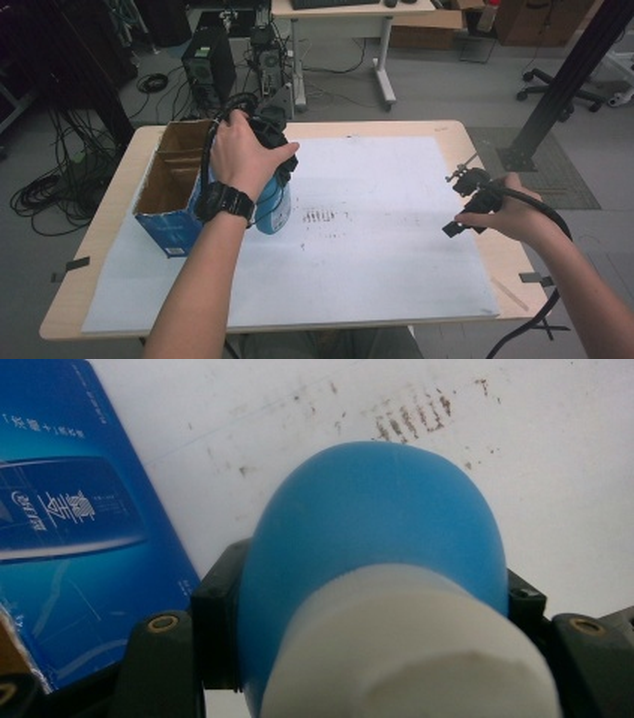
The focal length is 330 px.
Seen from the camera, the surface at (217, 514) lies at a depth of eleven inches.
A string stretched from the surface at (568, 603) to the surface at (601, 389) would measure seven inches.
The depth of the surface at (164, 406) is eleven inches.
Along the camera's viewing axis, the surface at (207, 591) is three inches out.
Looking through the camera, the surface at (490, 497) is about eleven inches away.
Measured from the camera, the surface at (601, 389) is eleven inches away.
